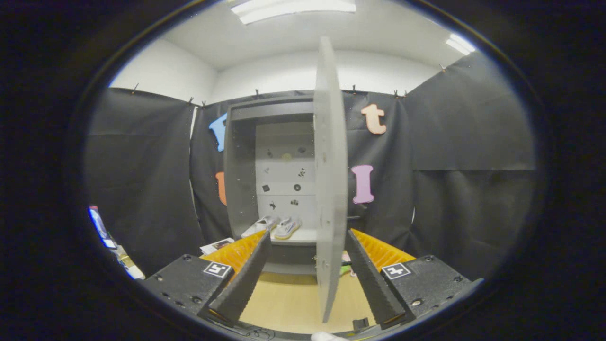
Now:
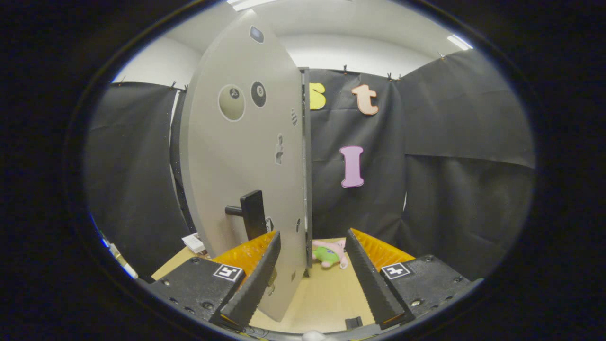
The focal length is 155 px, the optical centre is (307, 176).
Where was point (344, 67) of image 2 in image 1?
[353, 87]
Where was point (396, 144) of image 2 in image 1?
[404, 161]
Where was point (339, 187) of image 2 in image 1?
[351, 204]
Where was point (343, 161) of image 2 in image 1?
[354, 179]
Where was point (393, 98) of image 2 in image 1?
[400, 116]
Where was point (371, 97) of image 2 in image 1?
[379, 116]
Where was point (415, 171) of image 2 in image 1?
[422, 185]
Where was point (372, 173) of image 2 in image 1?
[383, 189]
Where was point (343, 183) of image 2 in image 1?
[355, 200]
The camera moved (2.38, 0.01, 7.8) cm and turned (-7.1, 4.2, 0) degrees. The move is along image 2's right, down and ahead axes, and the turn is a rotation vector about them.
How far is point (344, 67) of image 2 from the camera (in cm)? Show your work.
Same point in image 1: (353, 87)
Lens distortion: too large to triangulate
Depth by eye ≈ 86.6 cm
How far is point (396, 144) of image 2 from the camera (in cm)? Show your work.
Same point in image 1: (404, 161)
Lens distortion: too large to triangulate
Depth by eye ≈ 94.2 cm
